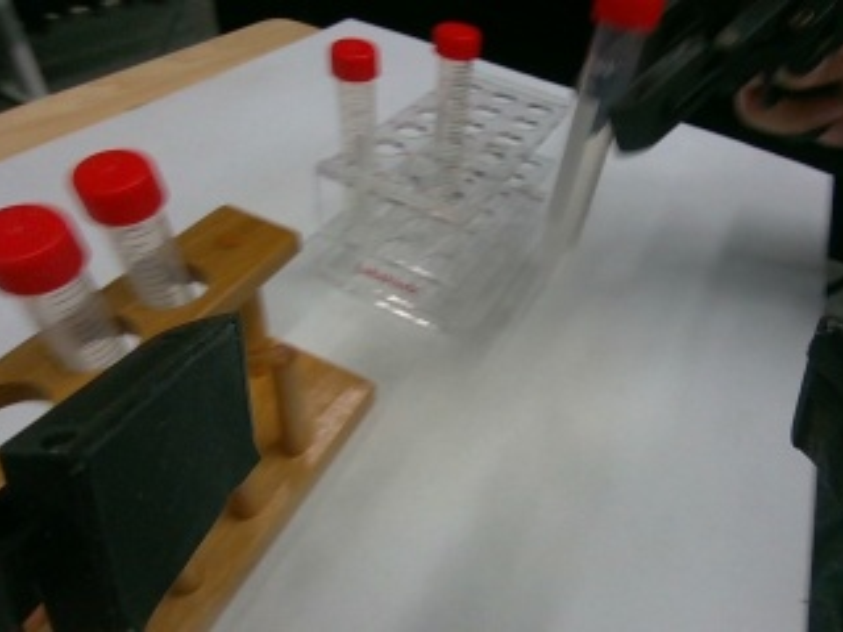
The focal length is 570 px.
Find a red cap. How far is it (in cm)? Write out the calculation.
Position in the image: (25, 246)
Edges: (6, 209), (47, 292)
Apparent size = √((47 − 6)² + (292 − 209)²) = 93 px
Physical size ≈ 2.1 cm
Depth = focal length × physical size / apparent size = 570 × 2.1 / 93 = 12.9 cm
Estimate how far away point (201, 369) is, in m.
0.074
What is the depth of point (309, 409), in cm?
24.3
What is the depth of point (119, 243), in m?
0.157
